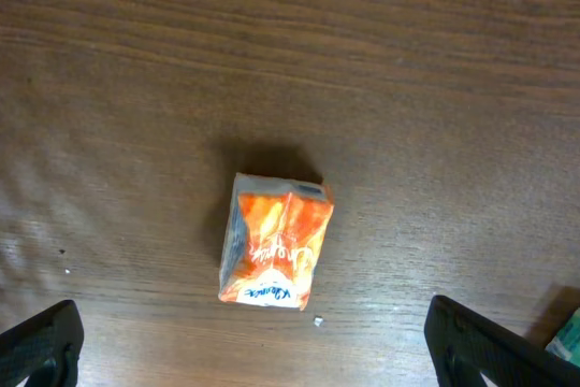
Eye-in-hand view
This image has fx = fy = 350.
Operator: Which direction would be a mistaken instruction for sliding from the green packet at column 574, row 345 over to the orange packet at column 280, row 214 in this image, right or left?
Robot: Right.
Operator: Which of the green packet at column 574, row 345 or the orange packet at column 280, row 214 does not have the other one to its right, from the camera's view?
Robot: The green packet.
